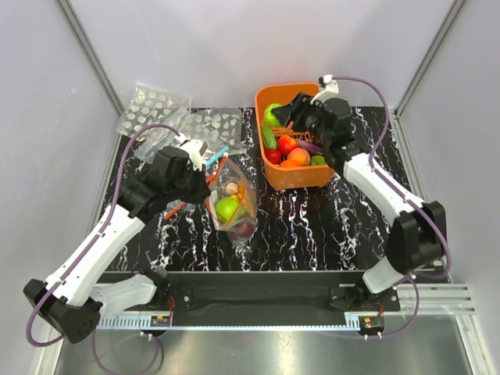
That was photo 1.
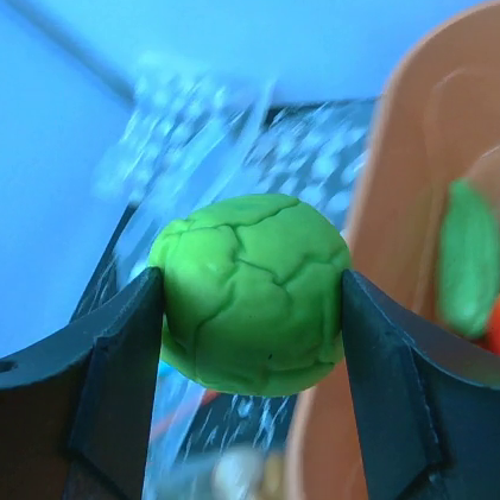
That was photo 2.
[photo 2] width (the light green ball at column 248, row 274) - 0.050 metres
